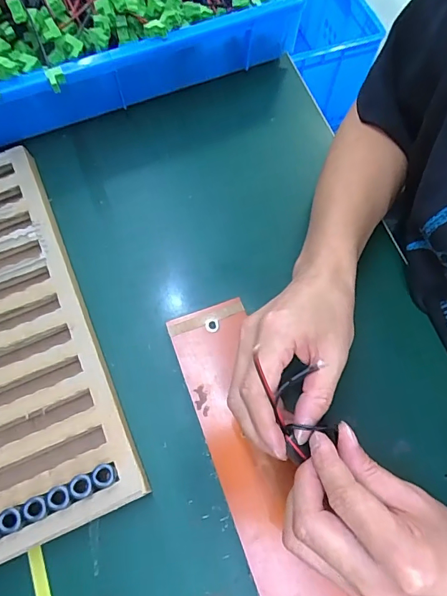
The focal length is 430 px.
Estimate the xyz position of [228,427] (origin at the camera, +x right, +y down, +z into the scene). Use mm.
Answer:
(5, 111, 354)

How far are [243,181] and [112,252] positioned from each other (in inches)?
6.13

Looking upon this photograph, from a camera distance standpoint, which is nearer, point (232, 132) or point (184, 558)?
point (184, 558)

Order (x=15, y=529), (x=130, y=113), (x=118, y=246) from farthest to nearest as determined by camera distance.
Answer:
1. (x=130, y=113)
2. (x=118, y=246)
3. (x=15, y=529)

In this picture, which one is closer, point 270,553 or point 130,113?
point 270,553

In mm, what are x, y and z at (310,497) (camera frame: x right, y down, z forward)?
(54, 123, 251)

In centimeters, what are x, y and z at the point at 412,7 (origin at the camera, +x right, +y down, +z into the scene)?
(15.7, -23.7, 36.2)

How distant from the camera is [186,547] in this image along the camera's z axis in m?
0.328

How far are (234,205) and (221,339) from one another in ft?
0.490

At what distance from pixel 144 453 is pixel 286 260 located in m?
0.221

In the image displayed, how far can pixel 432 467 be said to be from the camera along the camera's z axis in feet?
1.132

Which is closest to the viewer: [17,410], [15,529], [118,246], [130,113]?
[15,529]

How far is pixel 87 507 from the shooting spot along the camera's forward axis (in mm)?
319

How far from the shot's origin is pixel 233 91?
1.647 feet

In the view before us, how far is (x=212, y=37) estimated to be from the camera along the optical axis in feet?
1.443

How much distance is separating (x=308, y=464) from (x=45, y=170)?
382 millimetres

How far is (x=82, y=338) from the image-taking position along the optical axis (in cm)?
37.1

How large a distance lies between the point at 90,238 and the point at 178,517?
0.875 ft

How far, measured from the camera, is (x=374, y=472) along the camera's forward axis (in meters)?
0.263

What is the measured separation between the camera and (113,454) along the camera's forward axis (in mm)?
334

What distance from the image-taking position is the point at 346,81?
989mm

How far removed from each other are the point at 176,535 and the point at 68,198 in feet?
1.089
